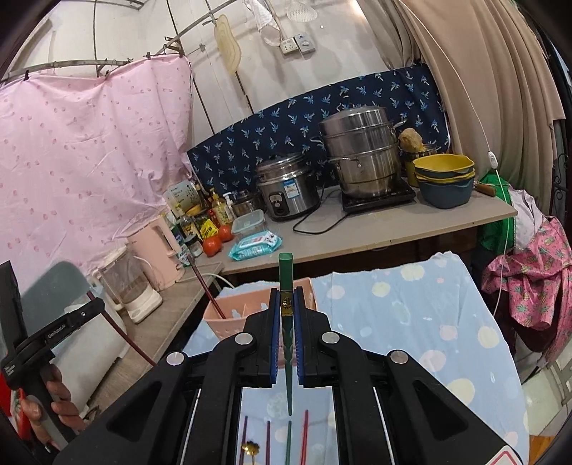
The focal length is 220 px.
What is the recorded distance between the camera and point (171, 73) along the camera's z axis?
34.69 inches

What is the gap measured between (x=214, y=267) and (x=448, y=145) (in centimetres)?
112.7

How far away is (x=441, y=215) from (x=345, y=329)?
490 mm

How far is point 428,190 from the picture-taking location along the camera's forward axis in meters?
0.611

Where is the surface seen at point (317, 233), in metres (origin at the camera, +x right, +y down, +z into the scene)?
(0.103, -0.023, 0.754)

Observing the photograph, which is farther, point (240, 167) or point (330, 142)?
point (240, 167)

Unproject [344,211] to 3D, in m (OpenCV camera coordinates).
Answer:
(0.207, -0.104, 0.783)

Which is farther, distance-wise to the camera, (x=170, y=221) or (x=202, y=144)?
(x=202, y=144)

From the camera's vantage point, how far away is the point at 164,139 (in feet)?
3.156

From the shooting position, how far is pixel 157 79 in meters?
0.831

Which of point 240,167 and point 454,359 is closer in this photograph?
point 454,359

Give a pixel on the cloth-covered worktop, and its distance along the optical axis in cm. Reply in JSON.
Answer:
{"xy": [412, 322], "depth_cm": 35.1}

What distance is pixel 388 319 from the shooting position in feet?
1.250

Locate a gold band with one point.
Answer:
(286,303)

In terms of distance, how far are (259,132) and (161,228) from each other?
70.4 cm

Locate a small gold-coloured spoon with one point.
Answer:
(249,446)

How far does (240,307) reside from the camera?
0.383 m

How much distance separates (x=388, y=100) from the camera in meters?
0.836

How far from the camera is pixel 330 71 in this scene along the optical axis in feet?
2.968

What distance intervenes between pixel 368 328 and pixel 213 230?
2.860 ft
